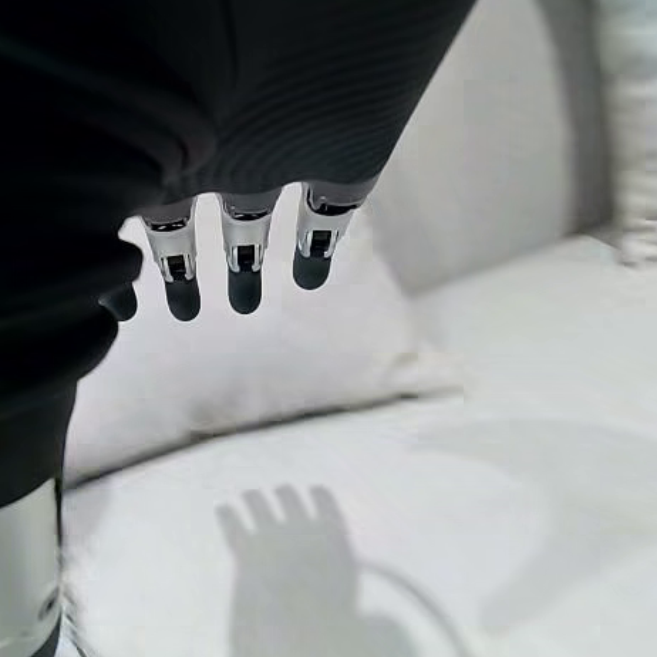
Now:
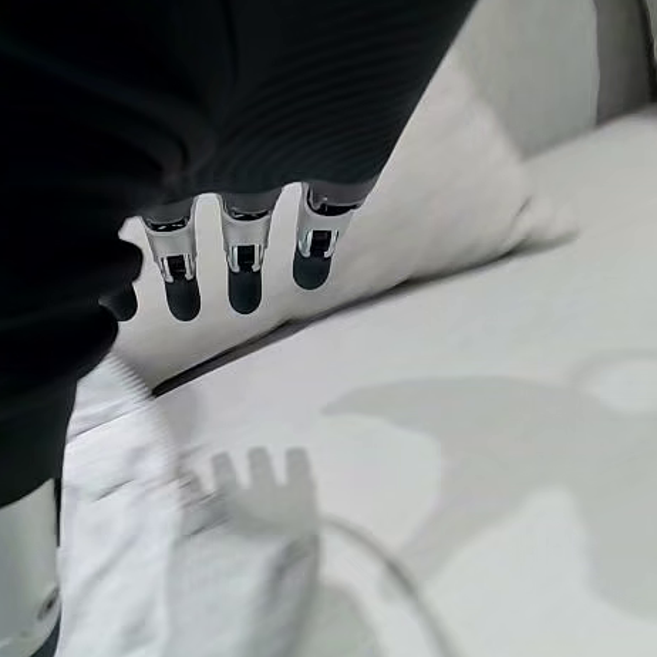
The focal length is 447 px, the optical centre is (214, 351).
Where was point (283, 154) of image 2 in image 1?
on the gripper
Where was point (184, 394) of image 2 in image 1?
[109, 489]
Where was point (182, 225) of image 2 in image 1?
on the gripper
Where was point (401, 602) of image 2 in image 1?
out of view
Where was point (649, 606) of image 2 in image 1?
out of view
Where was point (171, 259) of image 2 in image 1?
on the gripper
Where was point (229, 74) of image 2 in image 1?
on the gripper
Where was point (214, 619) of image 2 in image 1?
out of view
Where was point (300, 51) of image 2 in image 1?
on the gripper
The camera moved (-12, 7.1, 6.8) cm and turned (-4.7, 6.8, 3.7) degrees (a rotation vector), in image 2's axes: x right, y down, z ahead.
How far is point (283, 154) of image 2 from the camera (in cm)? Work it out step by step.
Match in image 1: it moves with the camera, so can't triangulate
Depth ≈ 8.3 cm
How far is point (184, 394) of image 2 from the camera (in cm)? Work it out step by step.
Match in image 1: (109, 489)
Lens distortion: small
Without the rotation = (109, 489) rotated by (4.7, -6.8, -3.7) degrees = (62, 462)
Shift in x = 62 - 184 = -122 px
Pixels from centre = 62 - 214 = -152 px
Depth = (focal length * move right - pixels from centre * move ahead) / shift = (447 * (-12) - (-152) * 6.8) / (-122) = (-5364 - (-1033.6)) / (-122) = -4330.4 / (-122) = 35.5 cm
